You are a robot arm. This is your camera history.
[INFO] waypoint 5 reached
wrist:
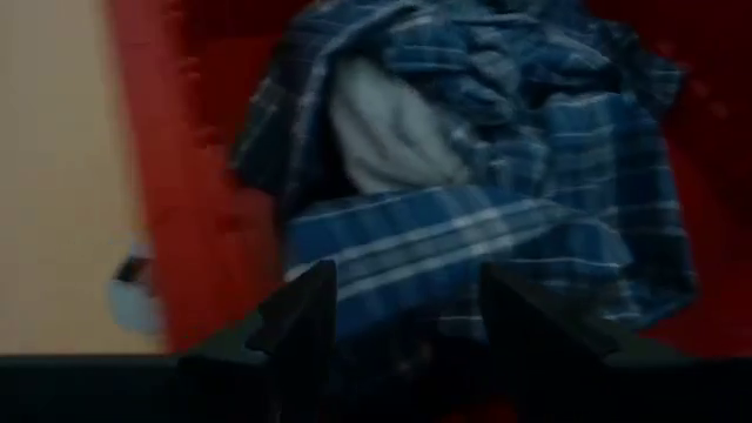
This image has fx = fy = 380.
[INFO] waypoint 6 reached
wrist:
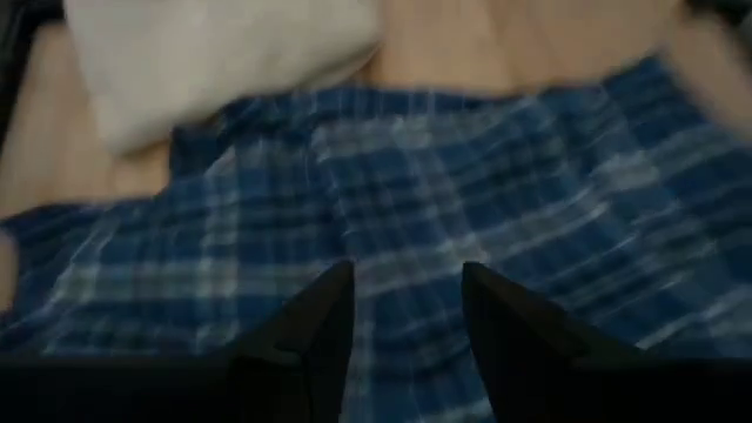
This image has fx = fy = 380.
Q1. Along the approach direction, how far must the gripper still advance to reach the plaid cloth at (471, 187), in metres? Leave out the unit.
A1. 0.188

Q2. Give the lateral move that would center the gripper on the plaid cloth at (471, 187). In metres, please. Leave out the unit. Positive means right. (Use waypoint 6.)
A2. +0.061

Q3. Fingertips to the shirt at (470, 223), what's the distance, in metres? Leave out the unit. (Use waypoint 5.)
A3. 0.096

